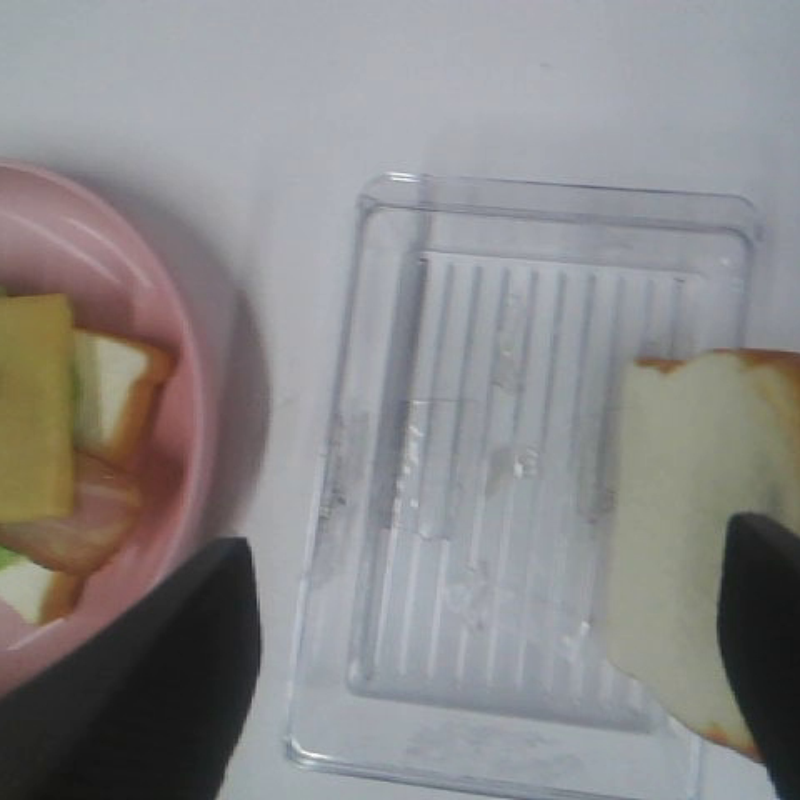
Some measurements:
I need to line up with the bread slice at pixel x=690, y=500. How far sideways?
right by 63 millimetres

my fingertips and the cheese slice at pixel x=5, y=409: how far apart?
248 millimetres

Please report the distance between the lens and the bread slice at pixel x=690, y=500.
234 millimetres

